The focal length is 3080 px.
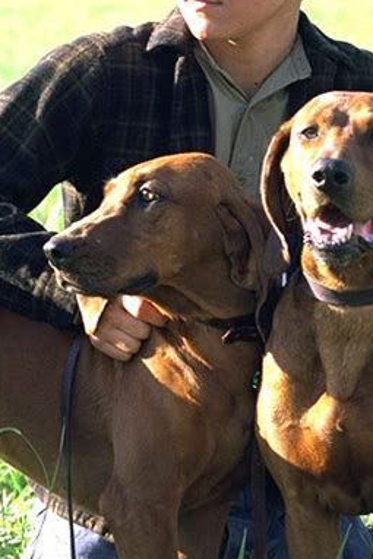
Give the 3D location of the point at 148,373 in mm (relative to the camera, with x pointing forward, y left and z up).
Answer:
(6295, 78, -193)

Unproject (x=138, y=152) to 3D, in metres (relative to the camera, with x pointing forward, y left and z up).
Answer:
(7.17, 0.11, 0.29)

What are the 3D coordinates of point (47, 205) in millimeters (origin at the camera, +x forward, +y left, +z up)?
(12258, 553, 294)

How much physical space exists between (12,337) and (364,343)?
3.62ft

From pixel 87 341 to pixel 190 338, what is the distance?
480 millimetres

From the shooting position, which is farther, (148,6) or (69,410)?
(148,6)

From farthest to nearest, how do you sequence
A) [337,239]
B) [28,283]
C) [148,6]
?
[148,6], [28,283], [337,239]

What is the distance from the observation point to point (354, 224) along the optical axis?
220 inches

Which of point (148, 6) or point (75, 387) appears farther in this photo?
point (148, 6)

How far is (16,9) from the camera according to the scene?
42.9 meters

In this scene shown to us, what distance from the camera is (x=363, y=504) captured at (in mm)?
6054

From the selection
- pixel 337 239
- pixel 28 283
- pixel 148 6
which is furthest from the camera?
pixel 148 6

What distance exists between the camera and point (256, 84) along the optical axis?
730cm

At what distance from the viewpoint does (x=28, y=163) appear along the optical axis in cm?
701

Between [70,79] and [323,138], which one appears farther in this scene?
[70,79]

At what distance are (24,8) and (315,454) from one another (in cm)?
3773

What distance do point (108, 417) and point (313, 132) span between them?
41.6 inches

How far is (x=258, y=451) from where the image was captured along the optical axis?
6.33 m

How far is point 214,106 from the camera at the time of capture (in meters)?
7.26

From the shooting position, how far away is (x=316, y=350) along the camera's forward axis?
5920 millimetres

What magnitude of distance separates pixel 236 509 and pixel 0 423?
0.85 m

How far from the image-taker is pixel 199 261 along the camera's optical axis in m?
6.18

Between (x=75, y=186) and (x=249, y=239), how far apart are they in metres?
1.36
